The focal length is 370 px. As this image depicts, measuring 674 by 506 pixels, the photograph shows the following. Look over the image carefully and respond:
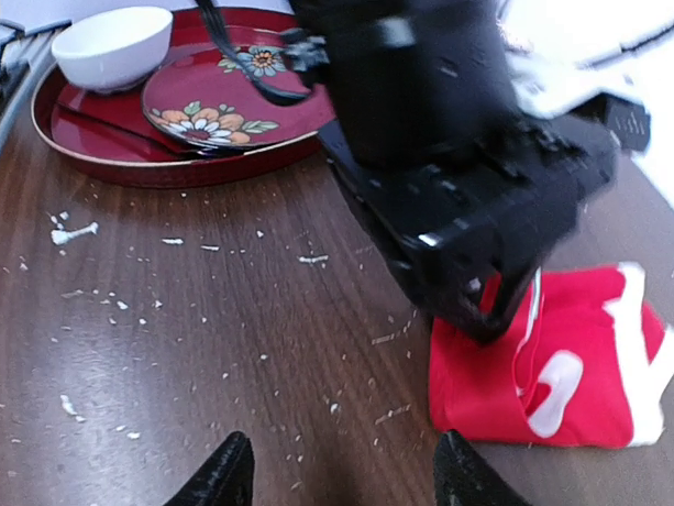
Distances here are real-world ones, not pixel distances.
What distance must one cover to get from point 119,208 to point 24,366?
0.11 meters

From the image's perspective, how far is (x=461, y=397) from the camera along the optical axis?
0.14m

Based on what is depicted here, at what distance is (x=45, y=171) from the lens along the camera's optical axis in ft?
0.69

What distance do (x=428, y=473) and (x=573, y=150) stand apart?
14.2 cm

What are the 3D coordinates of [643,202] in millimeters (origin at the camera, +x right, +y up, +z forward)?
(348, 56, 323)

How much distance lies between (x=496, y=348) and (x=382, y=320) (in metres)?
0.06

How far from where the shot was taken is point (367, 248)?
8.47 inches

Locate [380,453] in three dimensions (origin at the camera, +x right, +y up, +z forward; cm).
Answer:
(1.9, -8.8, 14.7)

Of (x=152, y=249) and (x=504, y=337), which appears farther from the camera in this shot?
(x=152, y=249)

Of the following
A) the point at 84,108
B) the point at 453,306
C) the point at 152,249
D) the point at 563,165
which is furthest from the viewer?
the point at 84,108

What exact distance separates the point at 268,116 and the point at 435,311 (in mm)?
204

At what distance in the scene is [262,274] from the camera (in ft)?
0.63

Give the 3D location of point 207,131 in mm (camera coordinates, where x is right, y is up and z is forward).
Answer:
(-89, 84, 238)

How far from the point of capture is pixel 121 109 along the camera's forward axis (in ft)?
0.83

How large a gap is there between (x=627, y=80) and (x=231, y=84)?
0.28 meters

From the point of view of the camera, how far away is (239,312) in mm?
178

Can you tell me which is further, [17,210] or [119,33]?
[119,33]

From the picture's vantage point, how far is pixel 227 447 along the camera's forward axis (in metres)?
0.08

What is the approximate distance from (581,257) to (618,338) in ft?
0.29

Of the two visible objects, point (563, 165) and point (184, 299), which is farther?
point (184, 299)

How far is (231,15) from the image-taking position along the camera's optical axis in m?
0.37

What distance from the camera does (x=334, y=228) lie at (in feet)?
0.72

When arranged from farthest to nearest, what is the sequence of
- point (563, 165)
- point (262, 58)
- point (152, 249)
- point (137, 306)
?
point (262, 58), point (152, 249), point (137, 306), point (563, 165)
